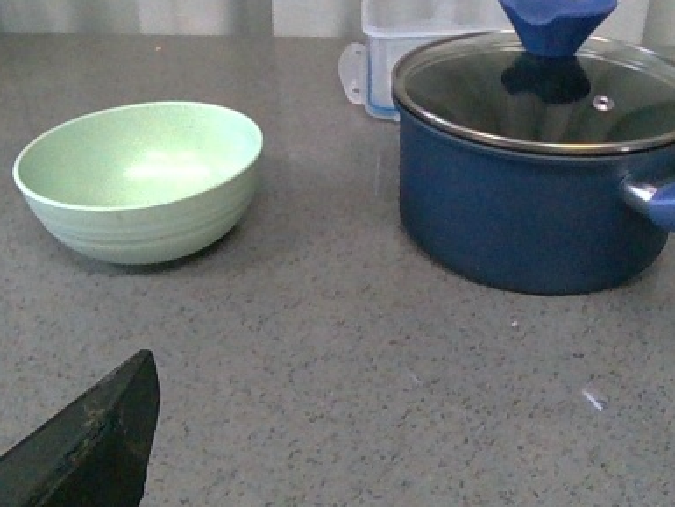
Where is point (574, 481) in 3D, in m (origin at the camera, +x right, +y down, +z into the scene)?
(0.091, 0.088, 0.269)

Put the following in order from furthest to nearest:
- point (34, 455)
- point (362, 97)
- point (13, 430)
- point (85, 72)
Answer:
1. point (85, 72)
2. point (362, 97)
3. point (13, 430)
4. point (34, 455)

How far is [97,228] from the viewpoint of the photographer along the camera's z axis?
35.1cm

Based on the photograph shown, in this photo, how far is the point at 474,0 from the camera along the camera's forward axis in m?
0.705

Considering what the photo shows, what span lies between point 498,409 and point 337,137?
0.943ft

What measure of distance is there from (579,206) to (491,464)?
5.03 inches

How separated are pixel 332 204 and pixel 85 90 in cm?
30.9

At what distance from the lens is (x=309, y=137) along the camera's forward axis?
1.752 feet

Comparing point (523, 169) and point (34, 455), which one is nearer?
point (34, 455)

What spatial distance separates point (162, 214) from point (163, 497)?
137 mm

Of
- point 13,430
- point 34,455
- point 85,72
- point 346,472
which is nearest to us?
point 34,455

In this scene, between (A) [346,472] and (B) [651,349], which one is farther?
(B) [651,349]

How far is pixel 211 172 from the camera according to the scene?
0.448 metres

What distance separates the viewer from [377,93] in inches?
21.90

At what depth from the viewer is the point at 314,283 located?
0.380 m

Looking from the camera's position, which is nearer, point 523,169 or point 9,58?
point 523,169

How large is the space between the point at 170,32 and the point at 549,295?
566 mm

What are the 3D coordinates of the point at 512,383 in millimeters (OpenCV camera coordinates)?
(79, 58, 314)

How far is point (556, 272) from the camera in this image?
1.157 ft

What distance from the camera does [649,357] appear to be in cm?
32.4

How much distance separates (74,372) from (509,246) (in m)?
0.216

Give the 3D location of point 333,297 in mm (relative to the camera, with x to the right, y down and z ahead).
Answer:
(-2, 23, 369)

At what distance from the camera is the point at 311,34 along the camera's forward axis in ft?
2.462
